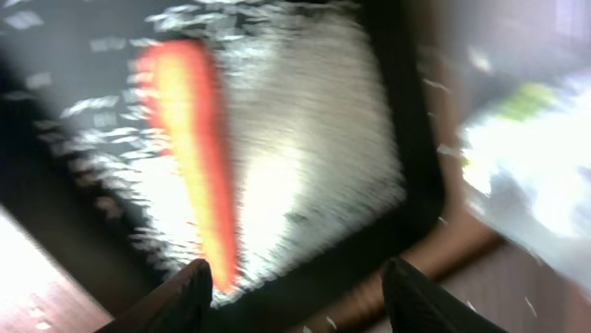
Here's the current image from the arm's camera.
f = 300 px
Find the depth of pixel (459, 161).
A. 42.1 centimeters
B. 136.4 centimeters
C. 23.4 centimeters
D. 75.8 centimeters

C.

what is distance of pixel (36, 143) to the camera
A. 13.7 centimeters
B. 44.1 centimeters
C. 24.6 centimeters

A.

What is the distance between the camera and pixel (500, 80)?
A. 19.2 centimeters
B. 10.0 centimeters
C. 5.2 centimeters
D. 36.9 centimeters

A.

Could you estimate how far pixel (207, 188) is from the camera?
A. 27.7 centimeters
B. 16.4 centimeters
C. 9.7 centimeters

B.

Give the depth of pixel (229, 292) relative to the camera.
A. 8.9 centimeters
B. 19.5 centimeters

B.

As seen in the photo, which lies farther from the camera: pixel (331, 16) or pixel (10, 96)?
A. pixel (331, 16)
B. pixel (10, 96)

A.

